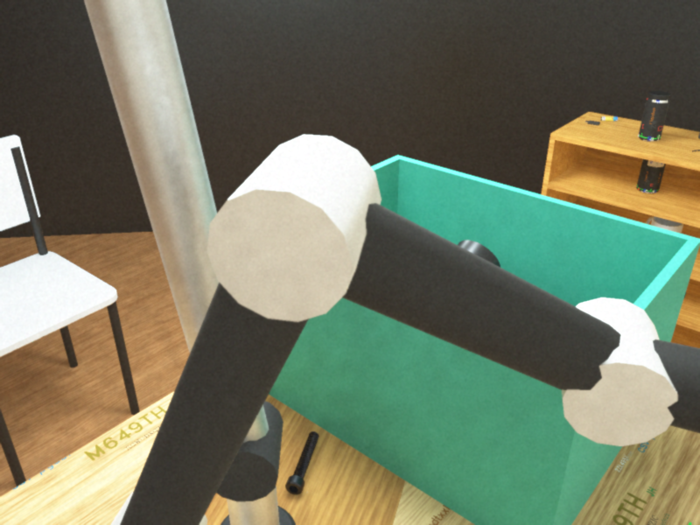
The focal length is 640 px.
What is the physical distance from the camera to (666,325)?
0.678 metres

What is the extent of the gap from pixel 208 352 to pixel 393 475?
0.442 meters

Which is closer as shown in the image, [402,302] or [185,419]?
[402,302]

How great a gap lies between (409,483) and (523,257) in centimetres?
32.2

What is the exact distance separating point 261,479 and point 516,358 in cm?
27.0

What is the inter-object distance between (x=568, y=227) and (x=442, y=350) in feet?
0.951

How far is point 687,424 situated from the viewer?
1.104 feet

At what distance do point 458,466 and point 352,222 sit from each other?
17.05 inches

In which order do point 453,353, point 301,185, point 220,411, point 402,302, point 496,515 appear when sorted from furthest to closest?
point 496,515 > point 453,353 > point 220,411 > point 402,302 > point 301,185

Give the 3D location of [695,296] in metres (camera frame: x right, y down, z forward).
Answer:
(1.115, 0.109, 2.065)

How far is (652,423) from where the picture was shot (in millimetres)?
343

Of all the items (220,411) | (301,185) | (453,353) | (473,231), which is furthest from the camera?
(473,231)

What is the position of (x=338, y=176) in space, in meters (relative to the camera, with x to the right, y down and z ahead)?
(-0.005, -0.034, 0.256)

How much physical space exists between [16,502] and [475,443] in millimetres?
466

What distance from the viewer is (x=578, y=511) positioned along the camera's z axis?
24.91 inches

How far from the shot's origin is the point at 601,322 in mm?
348

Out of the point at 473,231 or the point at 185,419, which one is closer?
the point at 185,419

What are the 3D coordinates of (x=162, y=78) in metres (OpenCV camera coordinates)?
(-0.106, -0.104, 0.362)

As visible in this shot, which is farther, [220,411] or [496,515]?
[496,515]

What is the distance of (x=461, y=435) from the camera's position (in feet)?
1.934

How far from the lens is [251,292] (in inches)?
10.07

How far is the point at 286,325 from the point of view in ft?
0.916

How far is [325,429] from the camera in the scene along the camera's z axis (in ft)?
2.417
